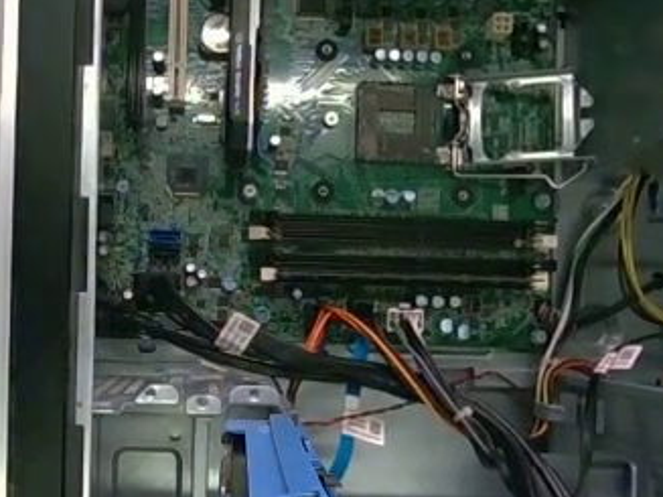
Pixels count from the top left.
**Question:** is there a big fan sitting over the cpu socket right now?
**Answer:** No, there's no fan over the socket.

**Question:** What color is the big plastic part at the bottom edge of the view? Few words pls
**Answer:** Blue

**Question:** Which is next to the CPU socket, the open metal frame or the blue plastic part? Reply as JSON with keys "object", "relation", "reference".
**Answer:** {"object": "open metal frame", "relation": "next to", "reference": "CPU socket"}

**Question:** Tell me how far into the scene the spot at 394,445 sits, measured from the camera. Measure in inches. Just the number.
**Answer:** 17.6

